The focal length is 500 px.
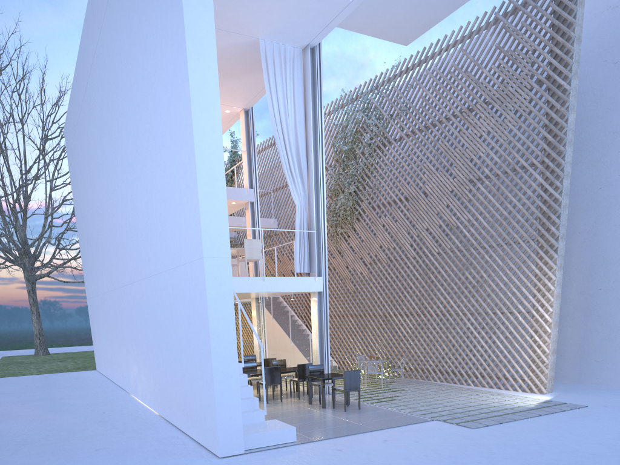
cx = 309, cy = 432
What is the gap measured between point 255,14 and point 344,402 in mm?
3744

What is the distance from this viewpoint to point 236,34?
5008 millimetres

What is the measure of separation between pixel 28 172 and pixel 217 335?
1374 centimetres

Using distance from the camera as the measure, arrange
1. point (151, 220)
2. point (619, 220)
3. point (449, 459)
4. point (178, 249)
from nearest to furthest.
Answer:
point (449, 459)
point (178, 249)
point (151, 220)
point (619, 220)

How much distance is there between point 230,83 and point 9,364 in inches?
367

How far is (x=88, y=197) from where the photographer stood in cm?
752

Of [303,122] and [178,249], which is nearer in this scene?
[178,249]

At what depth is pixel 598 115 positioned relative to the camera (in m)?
5.65

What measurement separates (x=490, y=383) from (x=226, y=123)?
17.7ft

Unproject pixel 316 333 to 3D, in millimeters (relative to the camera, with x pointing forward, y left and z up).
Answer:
(5965, -83, 1184)

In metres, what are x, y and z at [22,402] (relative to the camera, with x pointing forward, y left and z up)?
(6.41, 3.71, 0.38)

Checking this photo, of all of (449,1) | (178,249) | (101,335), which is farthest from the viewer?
(101,335)

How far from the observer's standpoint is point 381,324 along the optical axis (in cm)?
766

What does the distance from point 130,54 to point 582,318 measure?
5549 millimetres

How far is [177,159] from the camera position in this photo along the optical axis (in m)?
3.47

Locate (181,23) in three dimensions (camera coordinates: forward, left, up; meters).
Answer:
(3.02, 0.78, 2.48)

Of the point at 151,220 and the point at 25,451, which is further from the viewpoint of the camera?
the point at 151,220

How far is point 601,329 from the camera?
5973 millimetres

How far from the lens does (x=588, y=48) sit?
18.5ft

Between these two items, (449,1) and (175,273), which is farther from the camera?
(449,1)

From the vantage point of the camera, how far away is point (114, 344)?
7.42 meters

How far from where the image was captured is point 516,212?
5.55 metres

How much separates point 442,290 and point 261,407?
9.75ft
